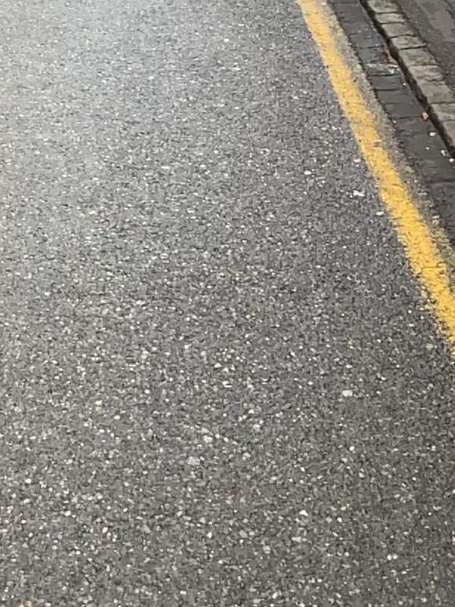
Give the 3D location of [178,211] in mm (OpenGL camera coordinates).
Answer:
(-140, 263, -3570)

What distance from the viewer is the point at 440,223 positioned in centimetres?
353

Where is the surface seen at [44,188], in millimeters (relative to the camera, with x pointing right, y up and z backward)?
(-551, 343, -3702)

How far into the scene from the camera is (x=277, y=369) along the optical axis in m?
2.87

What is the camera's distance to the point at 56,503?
7.99 ft

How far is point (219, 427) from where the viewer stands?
267cm

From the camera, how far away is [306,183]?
3.75 meters

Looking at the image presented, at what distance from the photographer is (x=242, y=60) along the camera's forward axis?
15.3ft

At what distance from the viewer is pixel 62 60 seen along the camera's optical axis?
466 cm

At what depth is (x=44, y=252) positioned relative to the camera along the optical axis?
131 inches

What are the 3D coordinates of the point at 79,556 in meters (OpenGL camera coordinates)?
(-0.27, -0.45, -2.31)

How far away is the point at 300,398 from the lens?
277 centimetres
